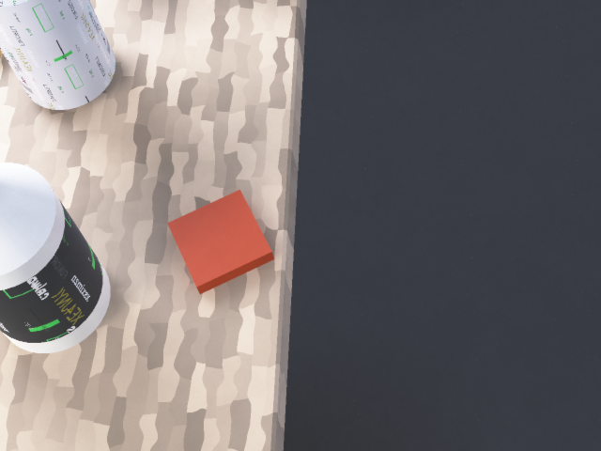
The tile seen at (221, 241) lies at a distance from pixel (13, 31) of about 167 mm.
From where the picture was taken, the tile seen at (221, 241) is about 602 mm away.
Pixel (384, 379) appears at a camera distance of 1407 mm.
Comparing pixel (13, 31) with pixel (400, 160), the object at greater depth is pixel (400, 160).
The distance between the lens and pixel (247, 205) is 611 mm.
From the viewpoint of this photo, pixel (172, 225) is 611 mm away.
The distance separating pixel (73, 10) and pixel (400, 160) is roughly 997 mm.
